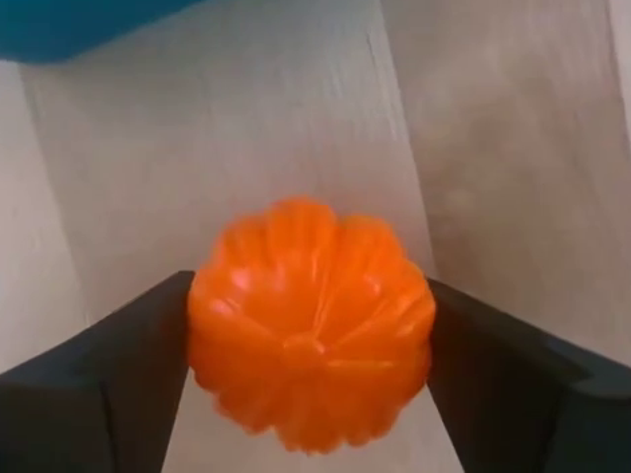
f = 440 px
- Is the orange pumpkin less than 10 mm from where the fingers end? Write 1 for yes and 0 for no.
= 0
